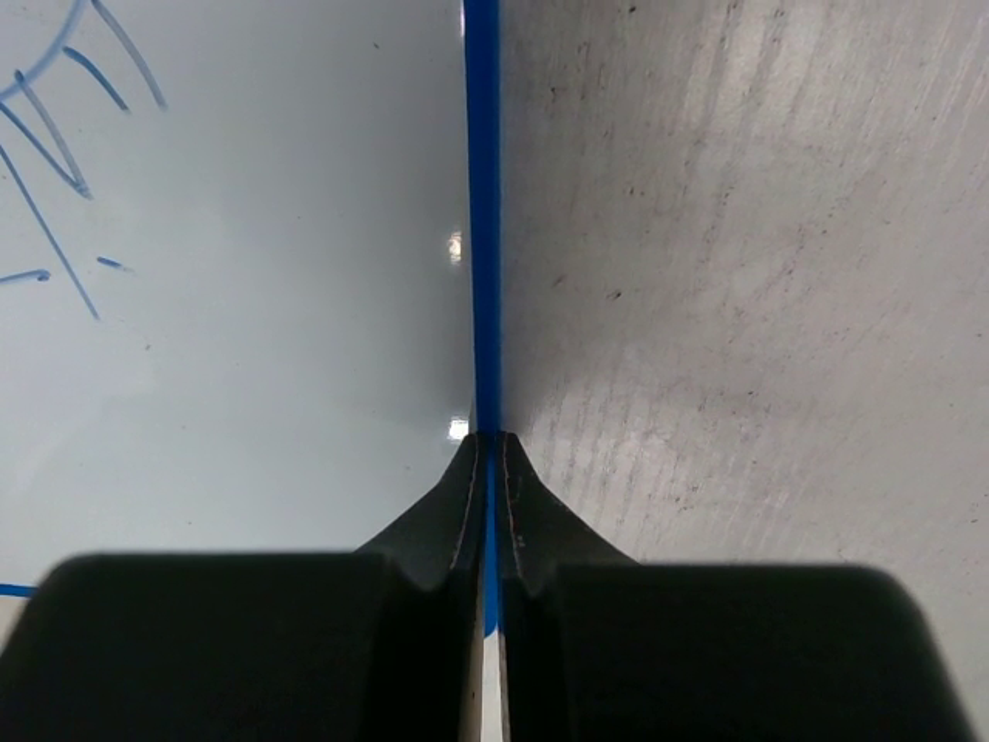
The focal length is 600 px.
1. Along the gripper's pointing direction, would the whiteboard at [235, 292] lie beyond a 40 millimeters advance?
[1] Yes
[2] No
[2]
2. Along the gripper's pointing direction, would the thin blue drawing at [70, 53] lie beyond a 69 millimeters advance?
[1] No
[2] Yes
[1]
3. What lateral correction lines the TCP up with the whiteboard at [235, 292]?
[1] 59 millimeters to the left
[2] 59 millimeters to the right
[1]
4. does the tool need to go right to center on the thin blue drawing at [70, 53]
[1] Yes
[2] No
[2]
